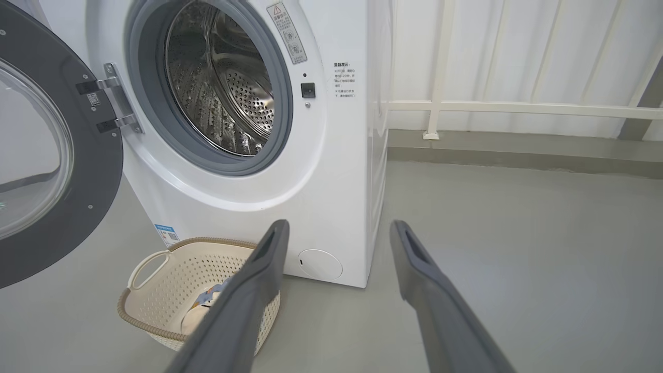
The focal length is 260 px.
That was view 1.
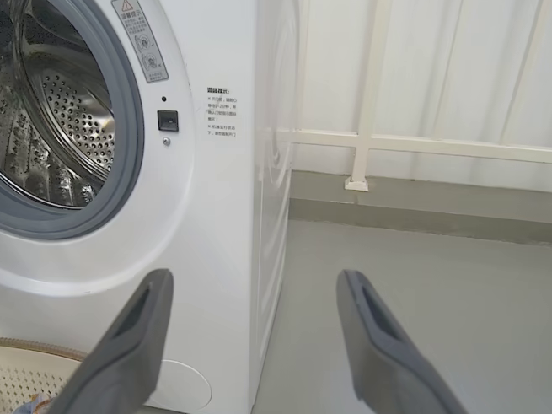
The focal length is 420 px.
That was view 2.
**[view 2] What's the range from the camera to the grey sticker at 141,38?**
Looks like 0.382 m.

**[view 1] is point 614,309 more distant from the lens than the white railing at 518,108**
no

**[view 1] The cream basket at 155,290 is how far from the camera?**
Close to 0.526 m.

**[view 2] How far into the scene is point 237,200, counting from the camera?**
Somewhere near 0.420 m.

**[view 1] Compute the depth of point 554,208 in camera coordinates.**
I'd estimate 0.764 m.

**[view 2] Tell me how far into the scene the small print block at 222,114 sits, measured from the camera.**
It's 0.385 m away.

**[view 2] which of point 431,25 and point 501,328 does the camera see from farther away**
Point 431,25, by depth.

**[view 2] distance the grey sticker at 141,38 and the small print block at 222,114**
Best guess: 0.105 m.

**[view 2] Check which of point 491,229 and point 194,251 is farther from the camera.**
Point 491,229.

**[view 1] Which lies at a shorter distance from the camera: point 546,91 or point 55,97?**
Point 55,97 is nearer.

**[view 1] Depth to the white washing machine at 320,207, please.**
0.468 m, roughly.

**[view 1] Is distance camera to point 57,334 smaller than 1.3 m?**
yes

